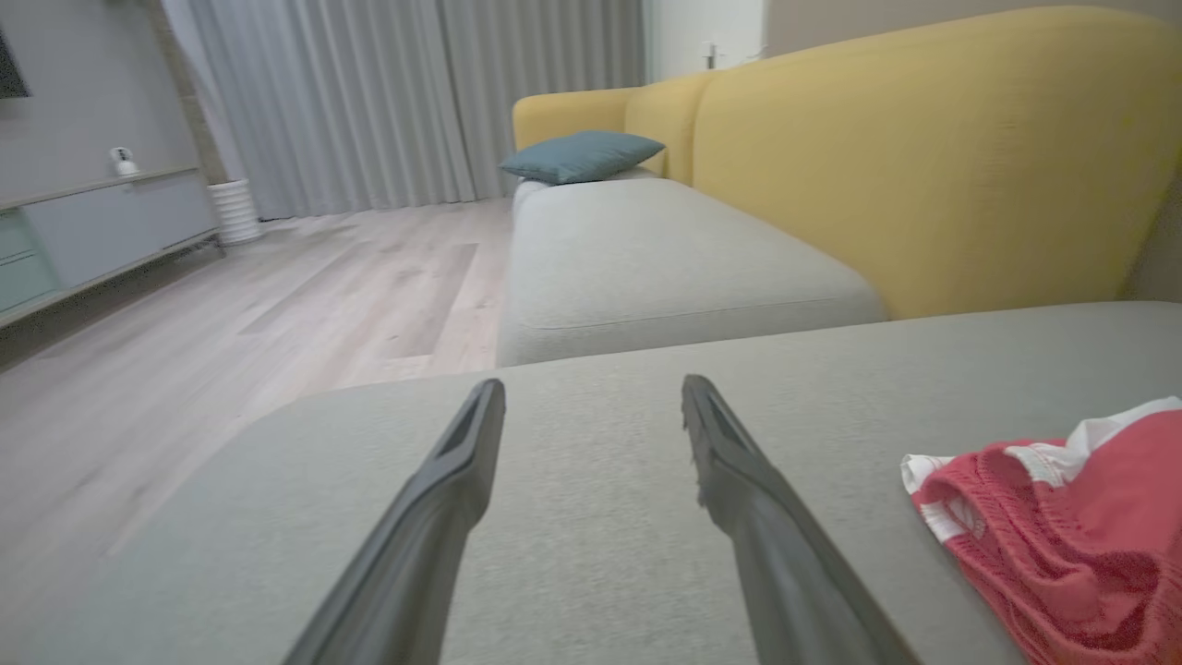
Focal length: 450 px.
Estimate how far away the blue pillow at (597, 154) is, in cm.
177.0
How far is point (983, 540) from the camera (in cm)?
19.6
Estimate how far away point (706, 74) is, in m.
1.50
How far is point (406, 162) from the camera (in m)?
3.40
